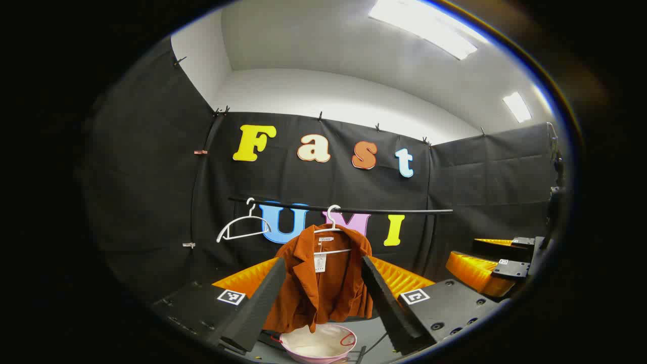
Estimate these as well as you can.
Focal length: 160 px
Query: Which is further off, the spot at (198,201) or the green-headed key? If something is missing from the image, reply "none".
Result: none
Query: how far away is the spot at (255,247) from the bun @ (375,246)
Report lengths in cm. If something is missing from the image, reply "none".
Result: none
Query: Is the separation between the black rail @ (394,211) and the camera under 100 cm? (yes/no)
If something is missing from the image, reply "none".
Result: Yes.
